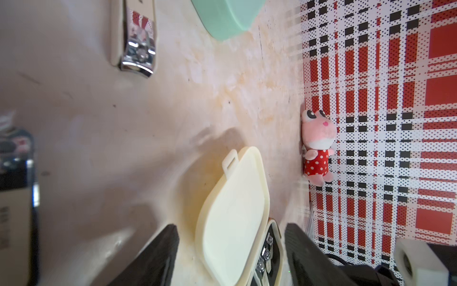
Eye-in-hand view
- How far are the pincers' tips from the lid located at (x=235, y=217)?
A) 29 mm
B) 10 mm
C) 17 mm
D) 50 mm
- D
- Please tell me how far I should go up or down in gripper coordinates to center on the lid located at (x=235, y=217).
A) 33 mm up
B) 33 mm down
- B
